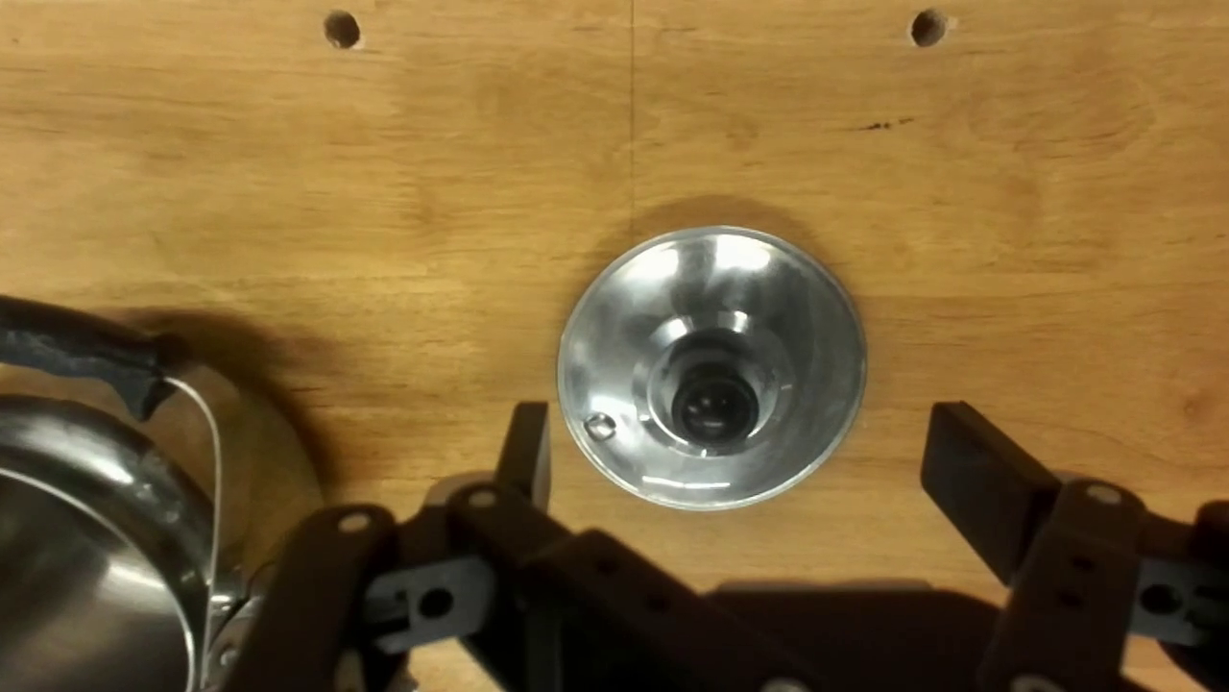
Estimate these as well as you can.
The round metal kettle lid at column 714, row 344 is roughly 9.6 centimetres across.
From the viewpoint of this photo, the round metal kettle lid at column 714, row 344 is 21.4 centimetres away.
